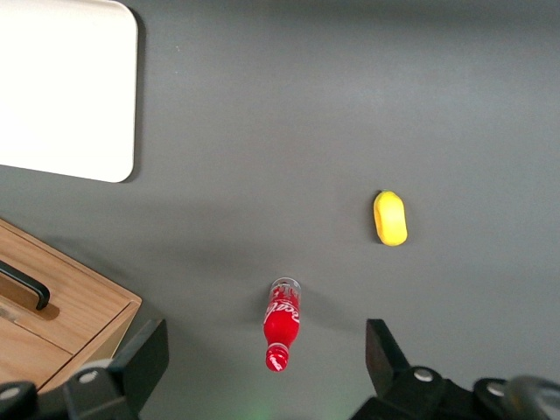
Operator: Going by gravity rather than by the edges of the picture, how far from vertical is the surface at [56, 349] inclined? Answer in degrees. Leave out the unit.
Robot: 0
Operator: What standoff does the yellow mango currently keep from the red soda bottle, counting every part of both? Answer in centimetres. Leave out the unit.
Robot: 15.7
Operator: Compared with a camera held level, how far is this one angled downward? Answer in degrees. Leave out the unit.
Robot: 75
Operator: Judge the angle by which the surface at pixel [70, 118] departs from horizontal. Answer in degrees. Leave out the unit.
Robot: 0
